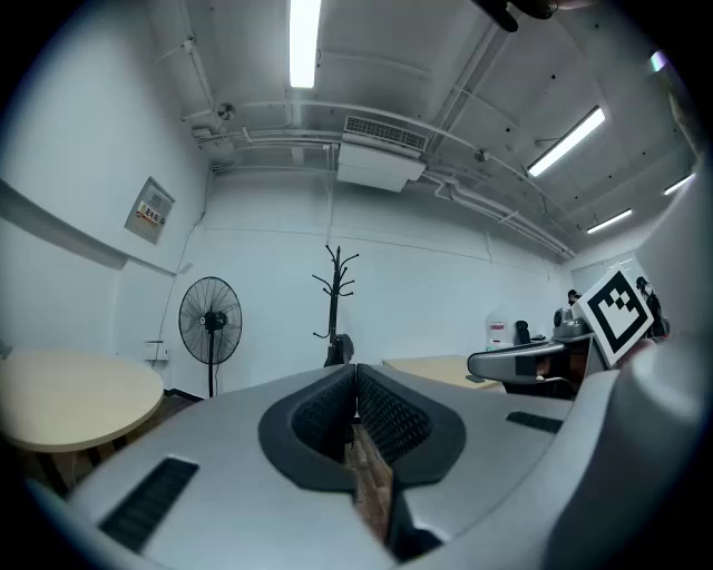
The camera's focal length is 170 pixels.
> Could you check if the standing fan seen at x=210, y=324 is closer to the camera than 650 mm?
No.
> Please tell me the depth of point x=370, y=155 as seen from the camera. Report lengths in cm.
166.0 cm from the camera.
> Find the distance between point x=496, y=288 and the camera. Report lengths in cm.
Roughly 241.2 cm.
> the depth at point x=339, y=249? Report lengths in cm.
Depth: 144.8 cm.
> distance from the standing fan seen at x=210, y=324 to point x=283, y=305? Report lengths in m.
Somewhere around 0.770 m.
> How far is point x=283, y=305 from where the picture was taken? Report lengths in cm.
Estimated at 177.1 cm.
